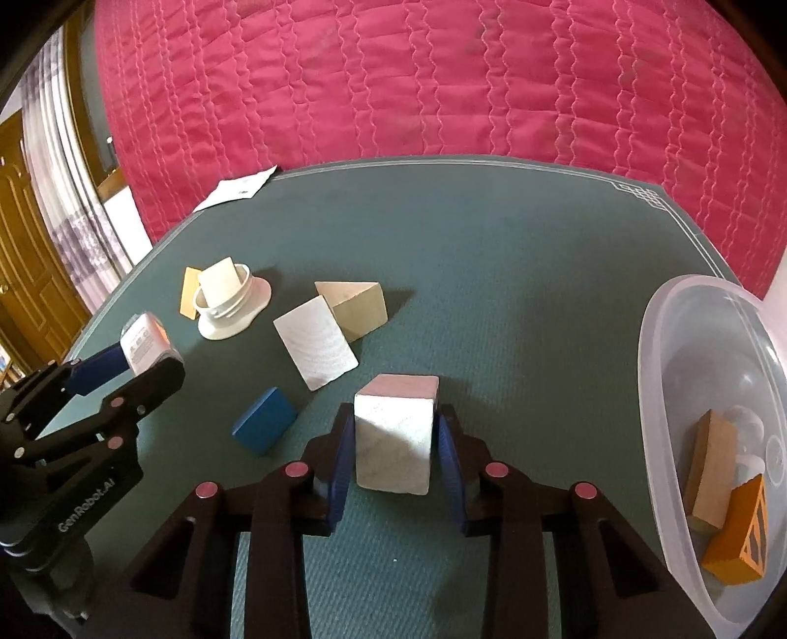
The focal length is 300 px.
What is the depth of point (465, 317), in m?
0.17
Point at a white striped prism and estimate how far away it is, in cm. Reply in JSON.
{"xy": [317, 344], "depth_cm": 15.1}
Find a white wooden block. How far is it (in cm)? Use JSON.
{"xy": [393, 442], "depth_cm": 10.9}
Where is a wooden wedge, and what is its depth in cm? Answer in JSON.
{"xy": [358, 306], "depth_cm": 15.6}
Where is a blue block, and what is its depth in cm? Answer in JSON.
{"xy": [265, 418], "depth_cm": 12.4}
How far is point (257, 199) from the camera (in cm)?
37.8
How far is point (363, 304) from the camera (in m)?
0.16
